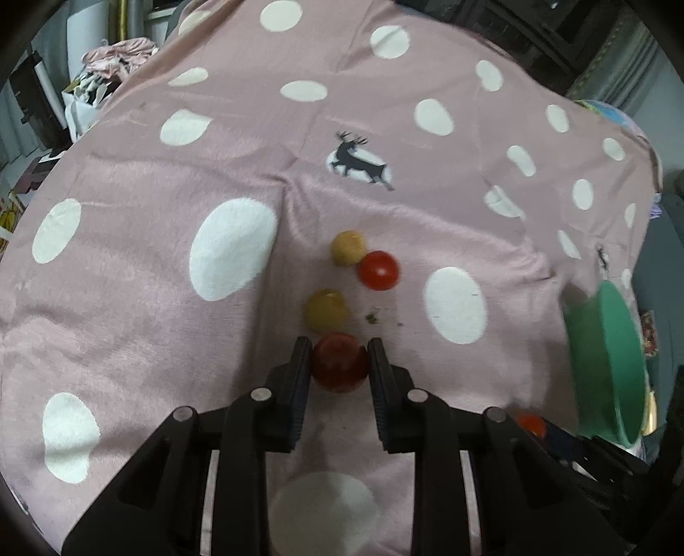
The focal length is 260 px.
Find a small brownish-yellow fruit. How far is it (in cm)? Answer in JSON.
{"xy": [347, 248], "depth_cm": 17.5}
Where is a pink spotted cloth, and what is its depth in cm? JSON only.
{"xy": [162, 265], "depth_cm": 14.7}
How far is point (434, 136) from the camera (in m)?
0.314
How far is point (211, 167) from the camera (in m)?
0.189
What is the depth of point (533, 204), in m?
0.333
